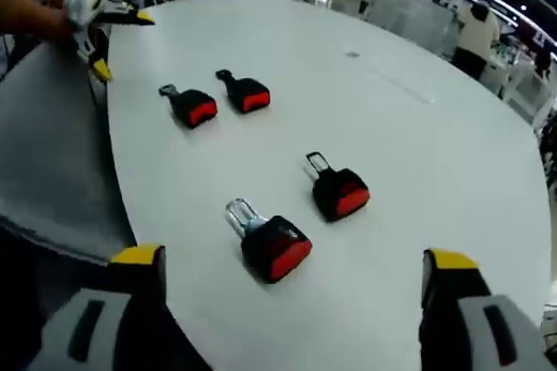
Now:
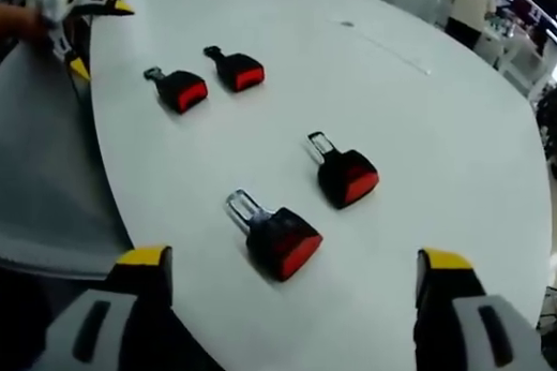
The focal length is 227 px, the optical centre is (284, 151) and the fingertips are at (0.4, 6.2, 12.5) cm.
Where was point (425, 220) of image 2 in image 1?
[419, 234]
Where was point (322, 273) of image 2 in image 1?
[314, 279]
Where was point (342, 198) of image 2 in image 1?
[334, 212]
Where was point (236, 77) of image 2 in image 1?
[244, 100]
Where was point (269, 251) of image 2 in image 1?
[261, 254]
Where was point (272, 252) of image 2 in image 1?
[264, 255]
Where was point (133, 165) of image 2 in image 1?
[143, 173]
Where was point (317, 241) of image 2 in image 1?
[307, 247]
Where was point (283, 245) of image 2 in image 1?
[274, 248]
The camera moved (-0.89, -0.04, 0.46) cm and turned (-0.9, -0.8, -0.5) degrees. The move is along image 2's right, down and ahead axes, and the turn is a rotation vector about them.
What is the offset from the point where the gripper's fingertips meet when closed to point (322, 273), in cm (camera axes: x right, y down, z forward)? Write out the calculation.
Same point in image 1: (314, 279)
Lens distortion: too large to triangulate
Estimated depth ≈ 17.2 cm
Right of the camera ≈ 3.3 cm
Down from the camera ≈ 10.5 cm
Offset = (right, down, depth) − fingertips = (3.3, 10.5, 17.2) − (0.4, 6.2, 12.5) = (2.9, 4.3, 4.7) cm
Between the fingers? no
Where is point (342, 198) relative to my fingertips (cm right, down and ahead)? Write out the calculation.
Same point in image 1: (334, 212)
Lens distortion: too large to triangulate
Estimated depth ≈ 20.1 cm
Right of the camera ≈ 5.3 cm
Down from the camera ≈ 4.4 cm
Offset = (right, down, depth) − fingertips = (5.3, 4.4, 20.1) − (0.4, 6.2, 12.5) = (4.9, -1.8, 7.6) cm
Between the fingers? no
